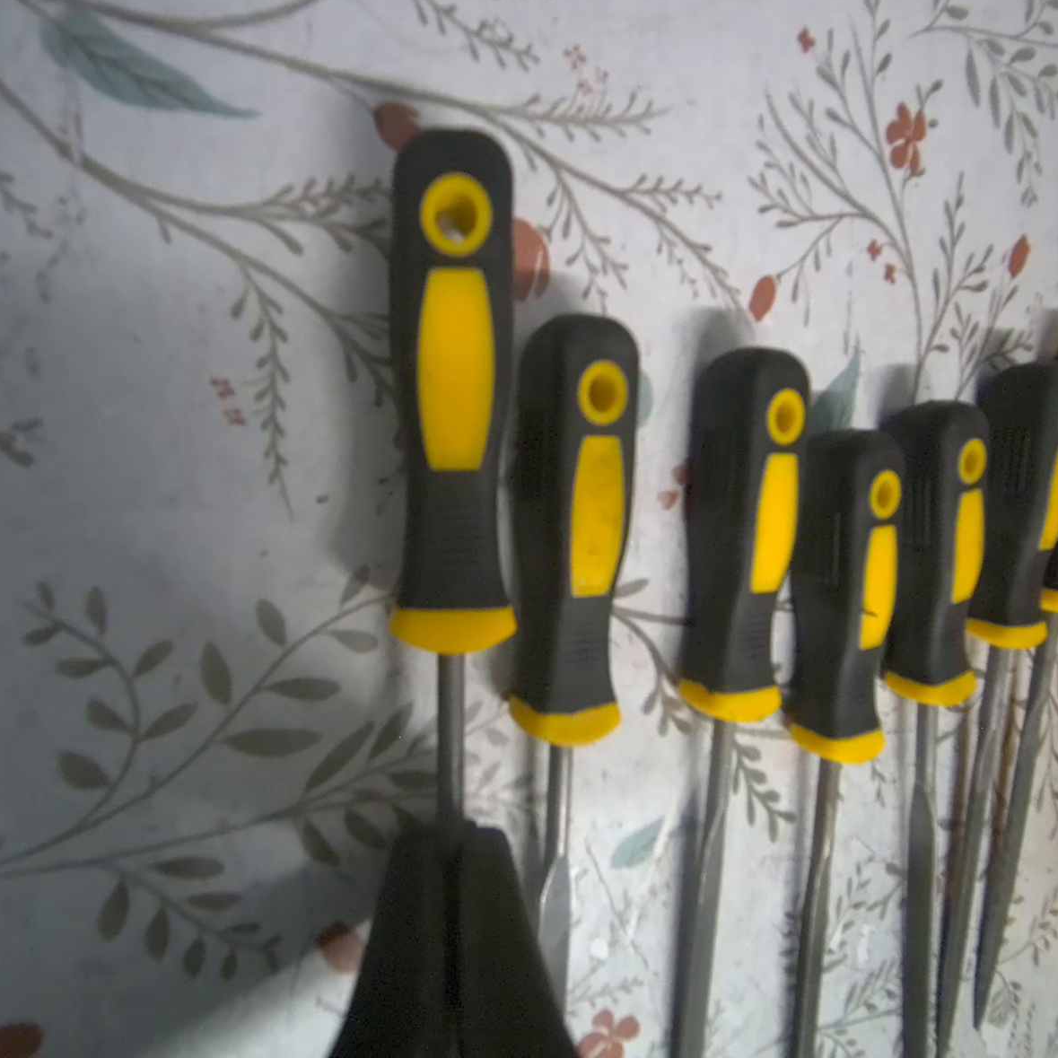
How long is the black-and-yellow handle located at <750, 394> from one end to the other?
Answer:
around 60 millimeters
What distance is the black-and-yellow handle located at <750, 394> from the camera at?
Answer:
The depth is 99 millimeters.
